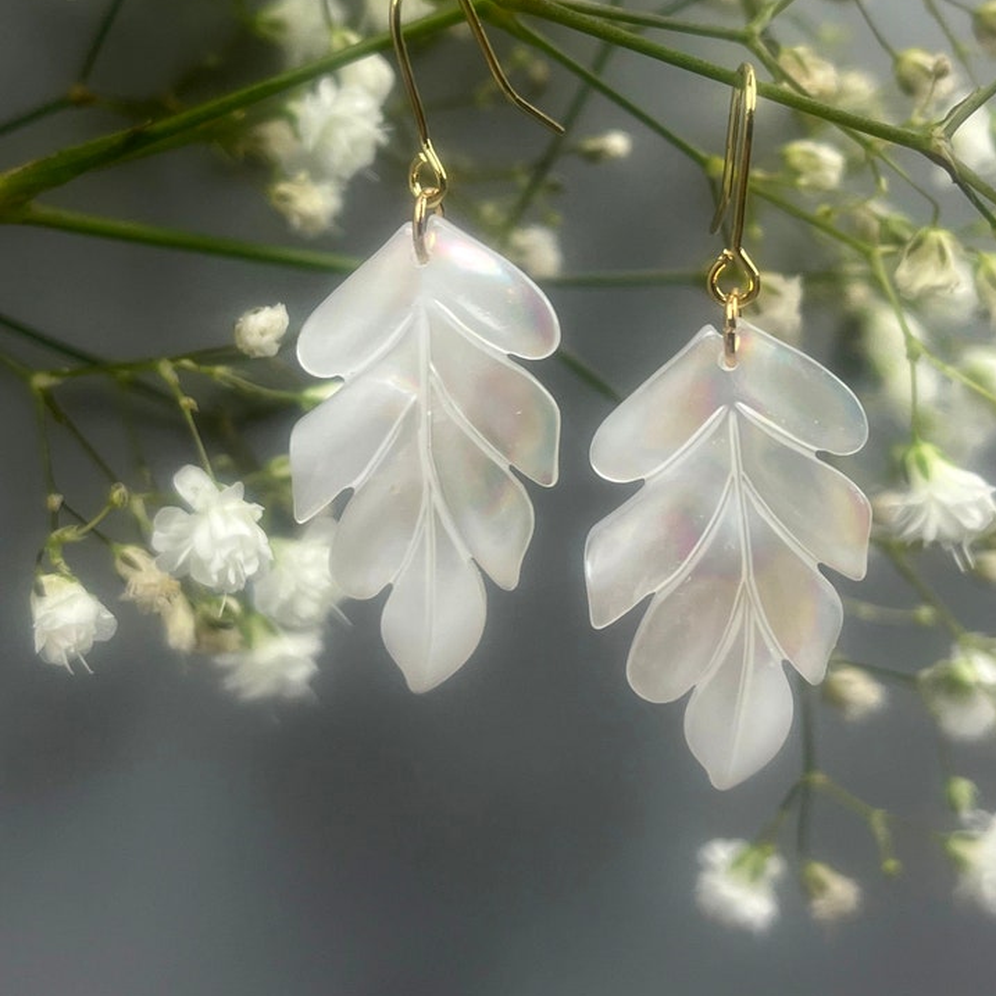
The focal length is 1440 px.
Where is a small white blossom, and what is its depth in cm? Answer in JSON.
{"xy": [342, 121], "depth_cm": 10.8}
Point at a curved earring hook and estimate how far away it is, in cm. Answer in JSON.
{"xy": [735, 211], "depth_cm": 9.3}
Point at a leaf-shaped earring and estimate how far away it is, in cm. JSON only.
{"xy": [431, 413], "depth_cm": 9.3}
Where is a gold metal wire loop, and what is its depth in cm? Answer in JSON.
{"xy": [428, 160], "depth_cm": 9.3}
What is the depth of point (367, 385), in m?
0.093
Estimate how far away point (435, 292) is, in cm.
9.3
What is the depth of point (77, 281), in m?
0.119
